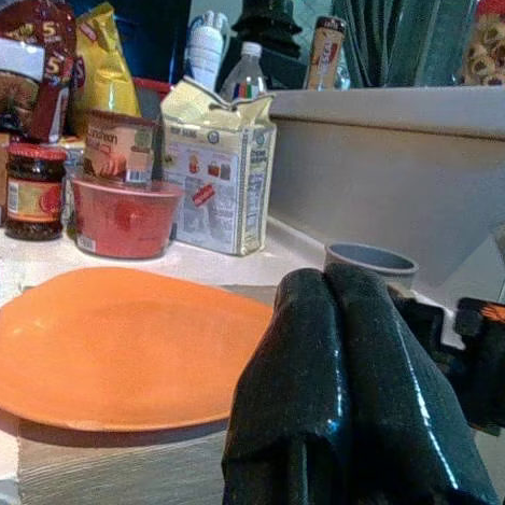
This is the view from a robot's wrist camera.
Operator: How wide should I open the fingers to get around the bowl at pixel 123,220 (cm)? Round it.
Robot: approx. 10 centimetres
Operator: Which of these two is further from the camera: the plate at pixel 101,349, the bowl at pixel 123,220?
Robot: the bowl
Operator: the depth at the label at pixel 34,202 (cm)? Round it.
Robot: approx. 49 centimetres
